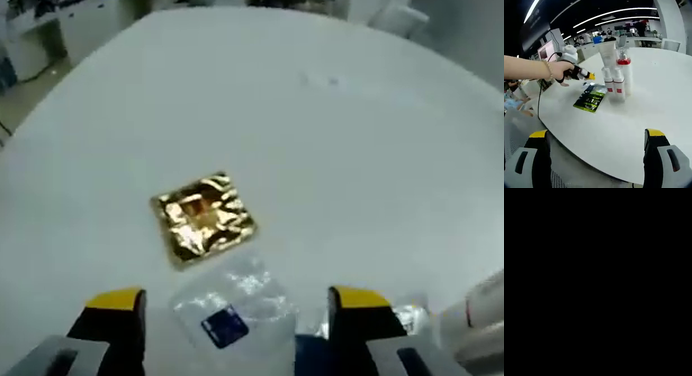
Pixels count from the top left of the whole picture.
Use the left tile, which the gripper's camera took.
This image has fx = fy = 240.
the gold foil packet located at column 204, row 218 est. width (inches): 2.4
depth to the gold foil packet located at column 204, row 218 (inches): 6.8
